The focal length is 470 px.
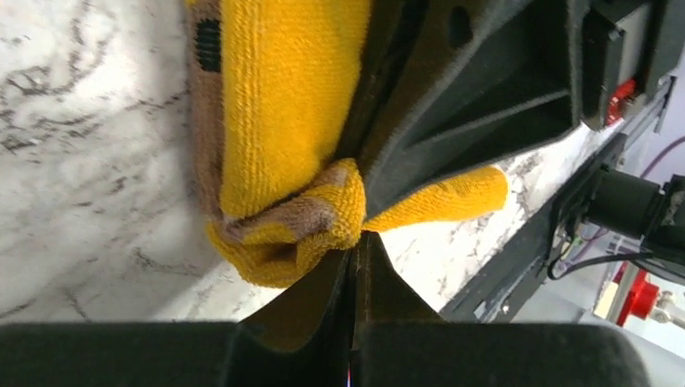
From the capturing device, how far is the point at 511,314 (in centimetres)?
43.7

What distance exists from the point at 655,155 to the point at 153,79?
0.80 m

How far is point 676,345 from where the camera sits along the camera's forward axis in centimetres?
127.5

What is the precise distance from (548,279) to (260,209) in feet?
1.50

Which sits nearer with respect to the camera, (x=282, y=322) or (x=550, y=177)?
(x=282, y=322)

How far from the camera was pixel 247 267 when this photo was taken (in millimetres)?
134

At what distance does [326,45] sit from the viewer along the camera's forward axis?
0.12 m

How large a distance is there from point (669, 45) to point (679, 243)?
379 mm

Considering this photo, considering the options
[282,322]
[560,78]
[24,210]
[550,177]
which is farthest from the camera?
[550,177]

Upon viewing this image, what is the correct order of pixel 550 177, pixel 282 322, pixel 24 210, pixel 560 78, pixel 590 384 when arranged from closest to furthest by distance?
pixel 590 384
pixel 282 322
pixel 24 210
pixel 560 78
pixel 550 177

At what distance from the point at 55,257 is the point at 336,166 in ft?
0.24

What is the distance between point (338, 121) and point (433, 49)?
0.130 ft

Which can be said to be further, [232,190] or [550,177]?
[550,177]

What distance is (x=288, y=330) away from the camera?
2.98 inches

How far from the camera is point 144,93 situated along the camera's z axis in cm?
11.1

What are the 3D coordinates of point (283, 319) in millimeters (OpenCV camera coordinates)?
(-10, 21, 81)

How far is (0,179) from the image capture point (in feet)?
0.32

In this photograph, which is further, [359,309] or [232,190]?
[232,190]

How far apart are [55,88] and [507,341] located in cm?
10.0

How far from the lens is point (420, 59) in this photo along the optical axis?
11.5 centimetres

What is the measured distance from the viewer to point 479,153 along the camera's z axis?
0.15m

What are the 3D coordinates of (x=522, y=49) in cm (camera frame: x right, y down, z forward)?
(4.9, -4.0, 12.3)

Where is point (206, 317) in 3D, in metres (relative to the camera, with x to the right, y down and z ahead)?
(-0.043, 0.039, 0.153)
